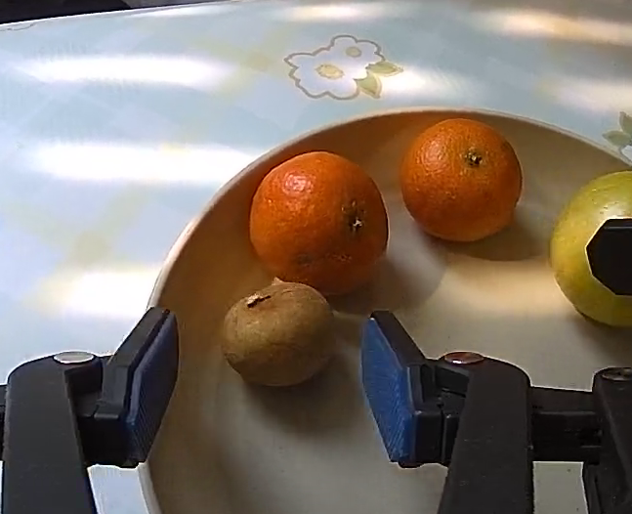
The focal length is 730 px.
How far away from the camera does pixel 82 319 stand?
0.20m

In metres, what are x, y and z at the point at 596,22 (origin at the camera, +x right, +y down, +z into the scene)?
(0.144, -0.114, 0.337)

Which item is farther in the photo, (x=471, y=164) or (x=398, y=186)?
(x=398, y=186)

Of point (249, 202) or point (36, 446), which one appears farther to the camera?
point (249, 202)

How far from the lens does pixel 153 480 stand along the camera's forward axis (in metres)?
0.15

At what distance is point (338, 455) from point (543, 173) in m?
0.12

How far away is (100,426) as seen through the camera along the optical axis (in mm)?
101

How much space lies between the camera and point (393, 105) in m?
0.28

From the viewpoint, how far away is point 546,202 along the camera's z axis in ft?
0.80

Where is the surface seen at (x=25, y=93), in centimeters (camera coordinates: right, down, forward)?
(-10.7, -5.9, 25.0)

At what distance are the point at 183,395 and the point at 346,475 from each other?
0.05 metres

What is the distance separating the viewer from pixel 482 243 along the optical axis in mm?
235

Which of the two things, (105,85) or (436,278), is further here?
(105,85)

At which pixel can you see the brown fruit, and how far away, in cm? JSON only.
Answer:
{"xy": [276, 335], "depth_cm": 18.1}

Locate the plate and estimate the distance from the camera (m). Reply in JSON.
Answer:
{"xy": [508, 322], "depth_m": 0.219}

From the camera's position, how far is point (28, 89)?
0.829ft

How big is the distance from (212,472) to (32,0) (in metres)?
0.88

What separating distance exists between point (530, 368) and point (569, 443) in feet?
0.38

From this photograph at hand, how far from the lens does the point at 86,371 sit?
107mm
